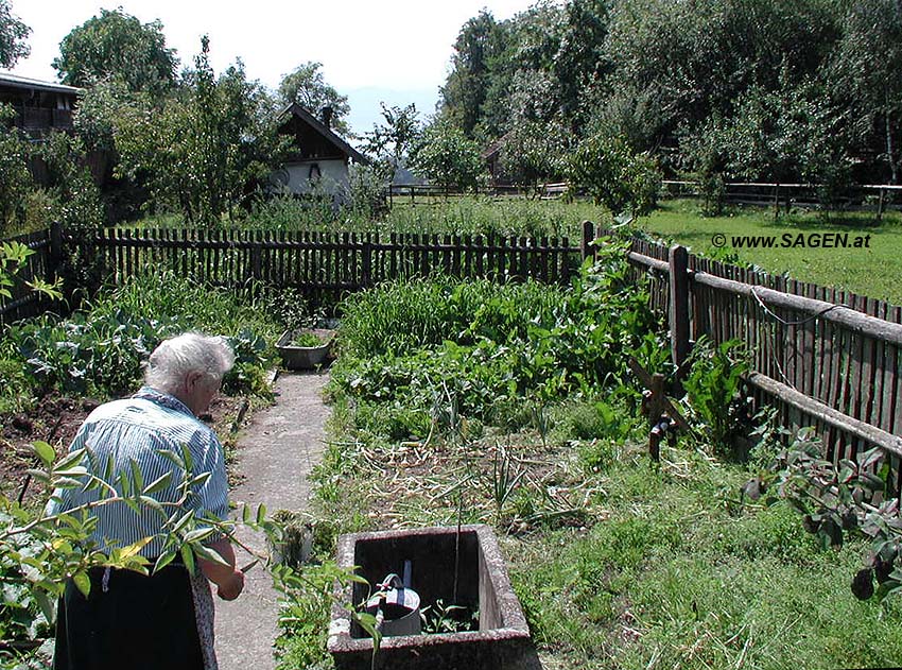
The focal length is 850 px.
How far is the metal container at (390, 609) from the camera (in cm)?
361.7
